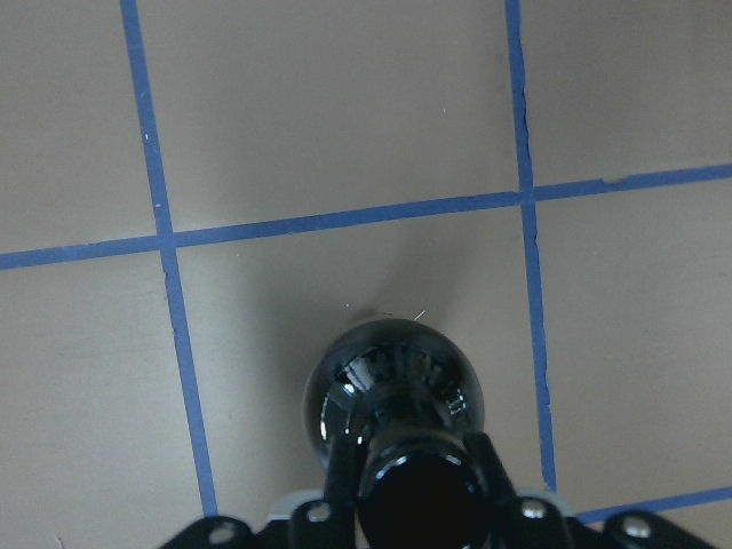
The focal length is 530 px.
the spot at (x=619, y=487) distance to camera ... 15.4 inches.
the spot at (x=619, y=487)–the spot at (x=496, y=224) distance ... 8.6 inches.
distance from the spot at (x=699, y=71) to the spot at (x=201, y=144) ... 13.3 inches.
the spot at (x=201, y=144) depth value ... 13.4 inches.
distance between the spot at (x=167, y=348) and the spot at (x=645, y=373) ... 13.2 inches.
